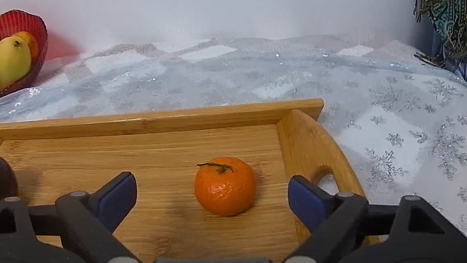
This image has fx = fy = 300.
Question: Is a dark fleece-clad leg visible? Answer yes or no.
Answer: no

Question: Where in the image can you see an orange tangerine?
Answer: x=225, y=186

